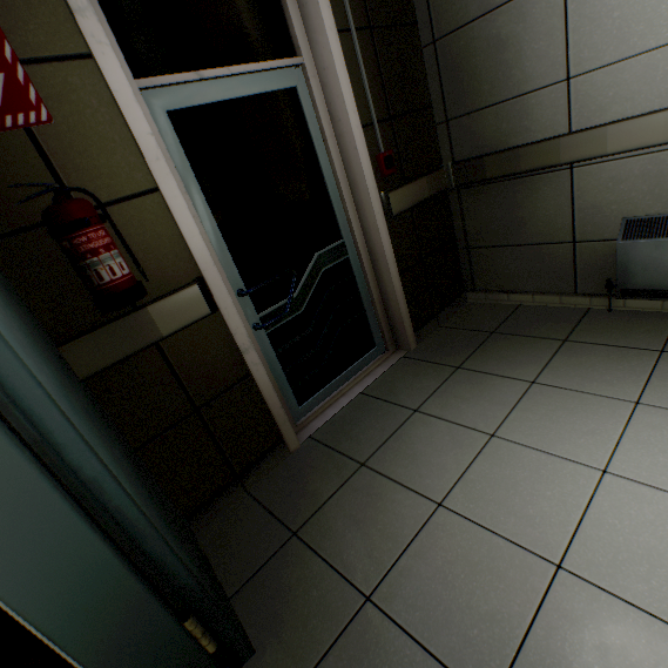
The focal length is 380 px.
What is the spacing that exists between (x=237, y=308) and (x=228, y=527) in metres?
1.18

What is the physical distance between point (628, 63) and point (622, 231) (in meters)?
0.88

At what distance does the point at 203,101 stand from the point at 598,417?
2517mm

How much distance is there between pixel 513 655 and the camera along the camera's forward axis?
1109mm

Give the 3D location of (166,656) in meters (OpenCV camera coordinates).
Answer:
(-0.48, 0.93, 1.06)

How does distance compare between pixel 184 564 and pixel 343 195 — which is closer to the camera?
pixel 184 564

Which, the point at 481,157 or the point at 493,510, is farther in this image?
the point at 481,157

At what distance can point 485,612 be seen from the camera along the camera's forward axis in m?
1.24

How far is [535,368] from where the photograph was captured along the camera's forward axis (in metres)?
2.30

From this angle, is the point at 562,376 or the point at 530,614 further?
the point at 562,376

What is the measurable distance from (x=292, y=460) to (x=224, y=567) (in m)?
0.67

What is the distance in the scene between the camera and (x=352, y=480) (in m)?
1.96

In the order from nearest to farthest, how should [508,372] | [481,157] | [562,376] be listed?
[562,376]
[508,372]
[481,157]

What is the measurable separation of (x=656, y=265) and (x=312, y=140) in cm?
221

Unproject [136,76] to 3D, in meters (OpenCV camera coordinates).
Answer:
(-0.89, -1.16, 1.78)

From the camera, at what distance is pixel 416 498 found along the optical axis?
174 centimetres

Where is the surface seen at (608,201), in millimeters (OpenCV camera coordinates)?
(1723, -825, 2337)

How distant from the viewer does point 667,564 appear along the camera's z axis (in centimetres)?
119

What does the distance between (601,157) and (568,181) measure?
23 cm

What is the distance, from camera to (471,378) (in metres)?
2.41

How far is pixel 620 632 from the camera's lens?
3.53 feet

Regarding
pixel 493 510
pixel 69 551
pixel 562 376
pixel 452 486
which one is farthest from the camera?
pixel 562 376

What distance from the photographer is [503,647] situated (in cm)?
114
